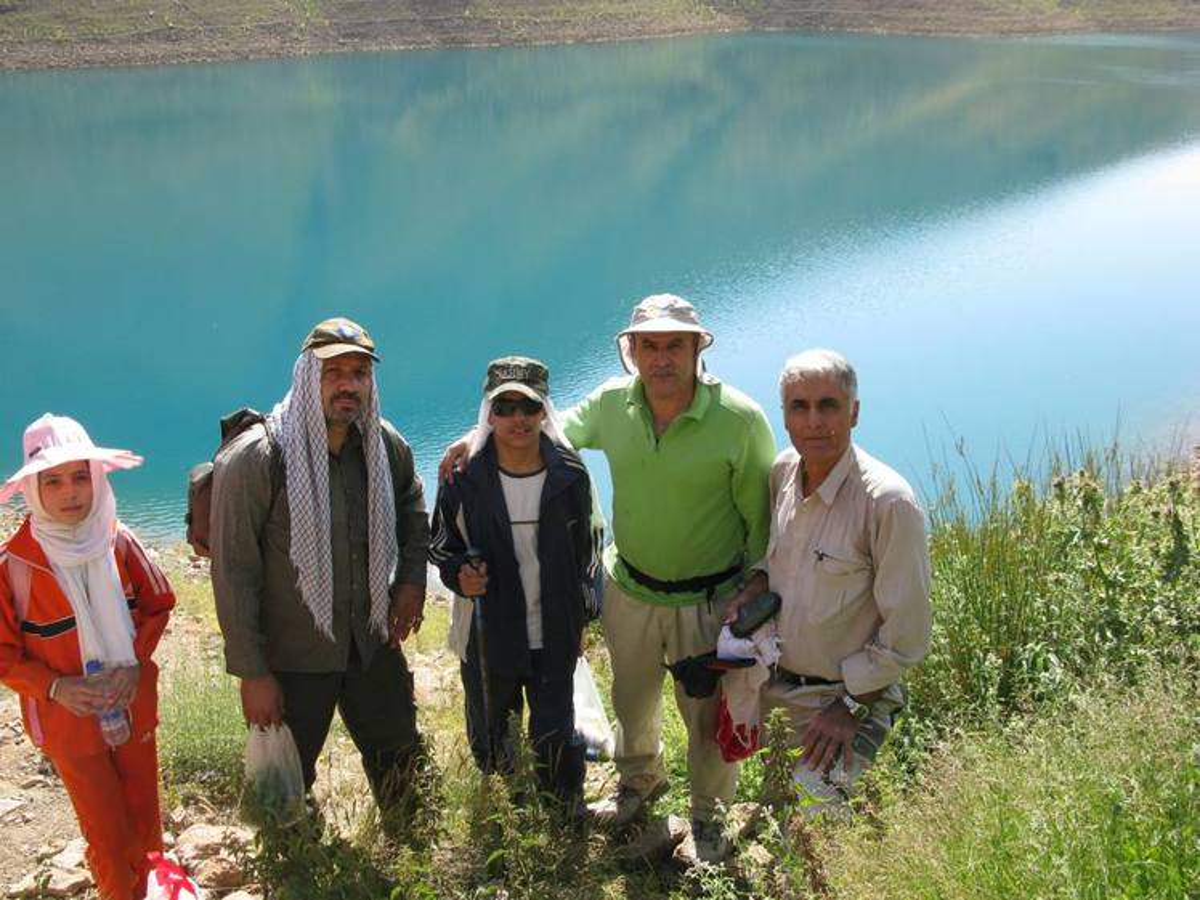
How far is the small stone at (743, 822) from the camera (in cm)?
298.6
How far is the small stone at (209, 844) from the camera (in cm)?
295.3
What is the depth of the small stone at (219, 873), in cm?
281.6
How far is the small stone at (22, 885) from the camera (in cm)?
275.8
